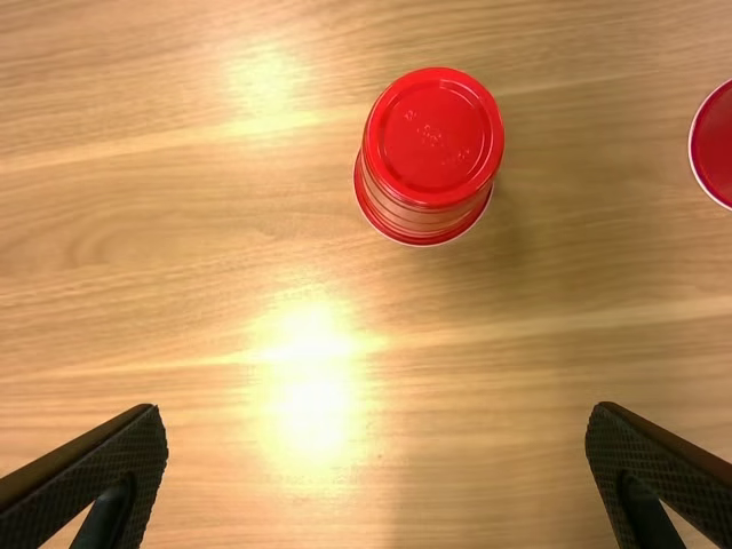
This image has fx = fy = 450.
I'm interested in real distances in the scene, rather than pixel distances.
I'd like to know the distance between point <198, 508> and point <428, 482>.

Estimated: 174mm.

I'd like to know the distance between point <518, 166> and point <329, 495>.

Estimated: 270mm.

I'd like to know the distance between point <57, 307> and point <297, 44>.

Estimated: 262mm.

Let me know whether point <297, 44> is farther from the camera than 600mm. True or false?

False.

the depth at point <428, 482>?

I'd estimate 321mm.

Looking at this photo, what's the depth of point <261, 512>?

That's 331mm.

